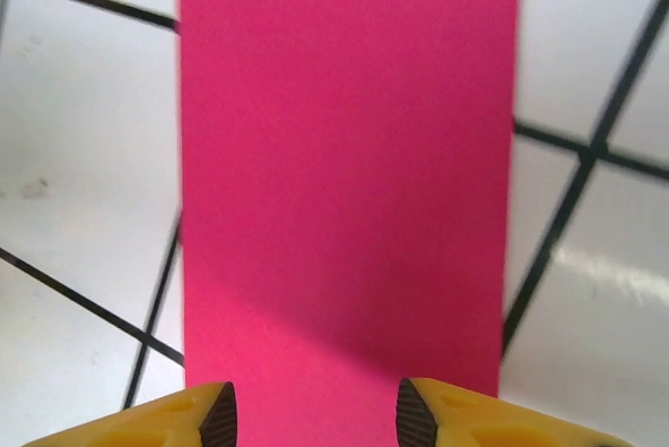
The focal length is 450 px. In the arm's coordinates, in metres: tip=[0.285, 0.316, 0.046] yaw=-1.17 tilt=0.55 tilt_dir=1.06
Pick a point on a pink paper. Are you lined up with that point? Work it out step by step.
Pink paper: pixel (346, 86)
Going straight down, the gripper lands at: (359, 355)
Gap right in the image ≈ -0.001 m
Gap up in the image ≈ 0.074 m
Image right, in the arm's axes = (cos(yaw), sin(yaw)) = (cos(-1.17), sin(-1.17)) = (0.390, -0.921)
Image up, in the arm's axes = (-sin(yaw), cos(yaw)) = (0.921, 0.390)
Move = gap right × image right + gap up × image up = -0.001 × (0.390, -0.921) + 0.074 × (0.921, 0.390) = (0.068, 0.030) m
Target = tip + move = (0.285, 0.316) + (0.068, 0.030) = (0.353, 0.346) m
Length of the move = √(0.068² + 0.030²) = 0.074 m
Lined up (within 0.02 m)? 0.074 ≥ 0.02, so no
